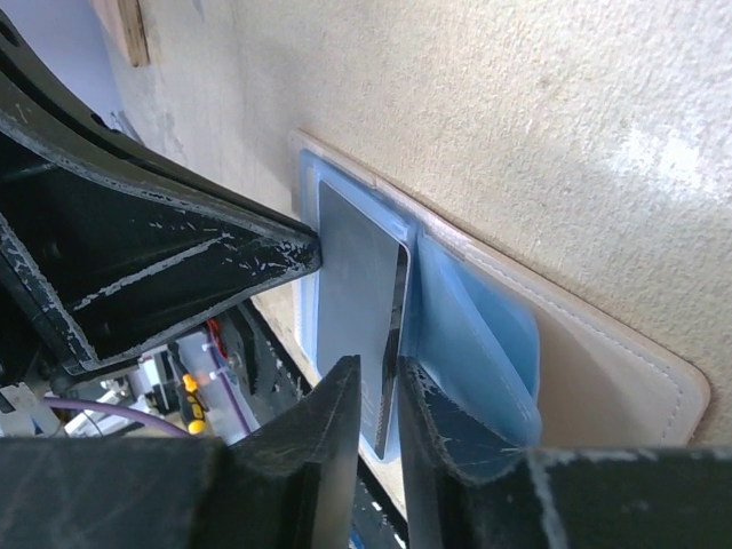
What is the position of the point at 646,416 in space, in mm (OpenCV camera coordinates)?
(53, 27, 91)

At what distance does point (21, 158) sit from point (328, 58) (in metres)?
0.09

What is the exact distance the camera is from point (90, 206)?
14.6cm

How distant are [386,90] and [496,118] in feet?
0.13

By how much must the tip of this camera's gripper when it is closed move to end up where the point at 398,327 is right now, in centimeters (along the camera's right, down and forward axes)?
(0.7, -1.2, 0.2)

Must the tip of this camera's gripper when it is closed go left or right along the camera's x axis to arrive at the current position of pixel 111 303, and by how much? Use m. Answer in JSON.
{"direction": "left", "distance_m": 0.083}

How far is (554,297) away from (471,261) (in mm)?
22

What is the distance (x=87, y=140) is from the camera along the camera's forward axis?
0.15m

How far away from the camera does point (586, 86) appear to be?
8.4 centimetres

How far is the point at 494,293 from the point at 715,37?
0.07 metres

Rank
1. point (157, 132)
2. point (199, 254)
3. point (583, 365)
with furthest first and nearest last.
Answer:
1. point (157, 132)
2. point (199, 254)
3. point (583, 365)

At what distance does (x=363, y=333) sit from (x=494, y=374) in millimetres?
60

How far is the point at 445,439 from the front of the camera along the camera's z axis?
0.08 meters

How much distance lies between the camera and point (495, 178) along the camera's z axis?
4.31 inches

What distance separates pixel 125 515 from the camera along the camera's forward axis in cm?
3.0

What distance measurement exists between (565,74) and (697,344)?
0.170 ft

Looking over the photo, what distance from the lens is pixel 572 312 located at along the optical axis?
10.0 cm

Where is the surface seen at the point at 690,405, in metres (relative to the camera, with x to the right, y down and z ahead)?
(0.055, 0.022, 0.081)

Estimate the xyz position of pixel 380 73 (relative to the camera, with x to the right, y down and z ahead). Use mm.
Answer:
(4, -54, 133)

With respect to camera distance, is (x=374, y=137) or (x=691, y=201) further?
(x=374, y=137)

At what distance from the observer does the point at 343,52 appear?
5.72 inches

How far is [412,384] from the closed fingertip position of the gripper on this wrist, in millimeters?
37

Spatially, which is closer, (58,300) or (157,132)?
(58,300)

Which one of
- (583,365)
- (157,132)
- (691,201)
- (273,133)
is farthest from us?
(157,132)

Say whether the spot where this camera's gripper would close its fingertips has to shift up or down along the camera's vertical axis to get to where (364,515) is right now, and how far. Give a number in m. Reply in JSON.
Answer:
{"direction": "down", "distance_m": 0.102}

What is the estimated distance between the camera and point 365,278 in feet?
0.53

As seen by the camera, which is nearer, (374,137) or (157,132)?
(374,137)
